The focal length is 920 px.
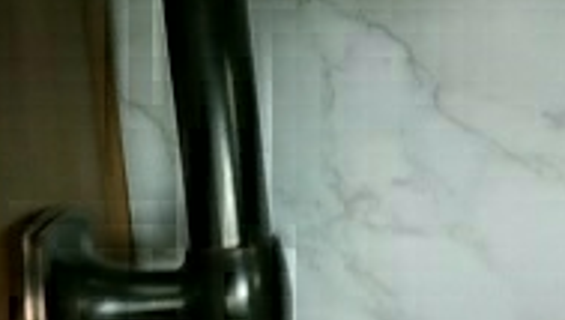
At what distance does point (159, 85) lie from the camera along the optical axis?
315 millimetres

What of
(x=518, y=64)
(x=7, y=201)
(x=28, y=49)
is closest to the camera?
(x=7, y=201)

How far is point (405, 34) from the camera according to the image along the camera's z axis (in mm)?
306

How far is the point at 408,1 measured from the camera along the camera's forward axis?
12.00 inches

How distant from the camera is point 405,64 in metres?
0.306

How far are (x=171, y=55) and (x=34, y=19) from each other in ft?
0.135

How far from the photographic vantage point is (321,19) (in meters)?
0.308

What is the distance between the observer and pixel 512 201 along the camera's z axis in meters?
0.306

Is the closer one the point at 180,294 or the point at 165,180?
the point at 180,294

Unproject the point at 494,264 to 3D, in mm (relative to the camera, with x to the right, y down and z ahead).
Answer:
(68, 34, 308)

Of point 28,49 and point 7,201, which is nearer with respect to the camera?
point 7,201

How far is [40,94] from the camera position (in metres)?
0.243

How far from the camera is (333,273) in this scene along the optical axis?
0.313 meters

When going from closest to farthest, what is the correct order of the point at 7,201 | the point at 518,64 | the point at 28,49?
the point at 7,201, the point at 28,49, the point at 518,64

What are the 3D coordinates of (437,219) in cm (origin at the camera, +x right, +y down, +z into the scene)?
(5.0, 1.9, 30.9)

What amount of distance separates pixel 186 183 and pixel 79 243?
0.036 metres

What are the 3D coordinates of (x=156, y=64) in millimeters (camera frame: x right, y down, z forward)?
(-43, -33, 315)

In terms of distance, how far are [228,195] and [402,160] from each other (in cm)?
9.4

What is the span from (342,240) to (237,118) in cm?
9.4

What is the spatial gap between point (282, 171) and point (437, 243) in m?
0.055

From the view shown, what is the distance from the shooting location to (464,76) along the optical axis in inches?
11.99

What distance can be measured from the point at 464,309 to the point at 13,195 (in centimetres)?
15.9
